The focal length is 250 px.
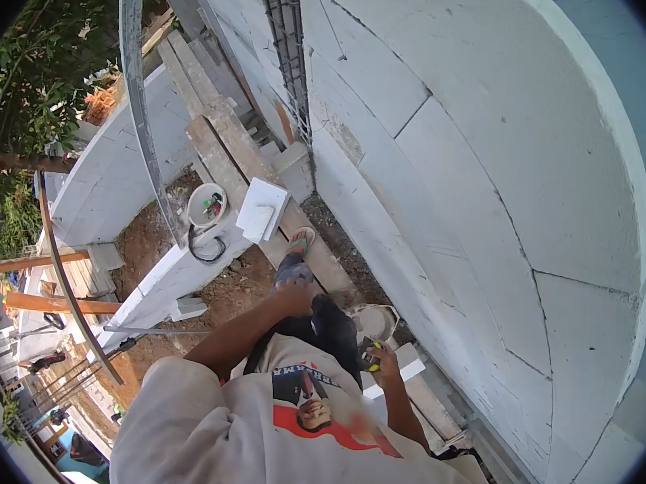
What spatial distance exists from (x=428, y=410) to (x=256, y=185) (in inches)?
75.31

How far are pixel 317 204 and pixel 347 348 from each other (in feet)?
7.929

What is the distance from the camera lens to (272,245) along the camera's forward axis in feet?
4.278

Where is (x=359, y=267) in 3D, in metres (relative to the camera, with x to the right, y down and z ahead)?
(0.448, 0.319, 3.034)

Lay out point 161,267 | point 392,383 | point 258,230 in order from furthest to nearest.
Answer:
point 161,267 → point 258,230 → point 392,383

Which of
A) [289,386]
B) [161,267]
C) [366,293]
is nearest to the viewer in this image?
[289,386]

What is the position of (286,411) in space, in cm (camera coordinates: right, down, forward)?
(-4.6, 21.1, 25.6)

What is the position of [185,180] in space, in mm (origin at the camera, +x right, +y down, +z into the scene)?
(-1956, -874, 3064)

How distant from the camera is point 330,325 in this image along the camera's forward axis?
85.0 centimetres

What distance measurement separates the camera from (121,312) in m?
1.507

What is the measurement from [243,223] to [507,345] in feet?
3.820

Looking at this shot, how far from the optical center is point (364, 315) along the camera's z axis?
4.103ft

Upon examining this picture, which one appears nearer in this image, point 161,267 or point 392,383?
point 392,383

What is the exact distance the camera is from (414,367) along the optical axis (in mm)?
1180

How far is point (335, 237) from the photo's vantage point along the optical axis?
3020mm

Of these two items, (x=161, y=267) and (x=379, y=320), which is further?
(x=161, y=267)

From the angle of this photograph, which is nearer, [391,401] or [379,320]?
[391,401]

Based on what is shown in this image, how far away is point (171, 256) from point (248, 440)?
5.123ft

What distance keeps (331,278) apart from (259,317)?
90.6 centimetres

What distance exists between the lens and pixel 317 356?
1.584 ft

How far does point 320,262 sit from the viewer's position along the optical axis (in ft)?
4.356

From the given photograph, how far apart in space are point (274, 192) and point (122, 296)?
4.003m

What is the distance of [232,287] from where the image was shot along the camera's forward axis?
320.5 cm
